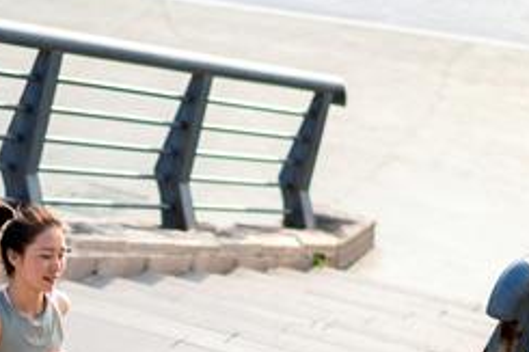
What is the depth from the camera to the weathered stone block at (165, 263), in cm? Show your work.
Opposite edges: (141, 263), (197, 264)
Real size across the view ≈ 34.7 cm
Size in pixels = √((197 − 141)² + (264 − 263)²) = 56 px
Focal length ≈ 1820 px
Depth = focal length × real size ÷ size in pixels = 1820 × 34.7 ÷ 56 = 1127.8 cm
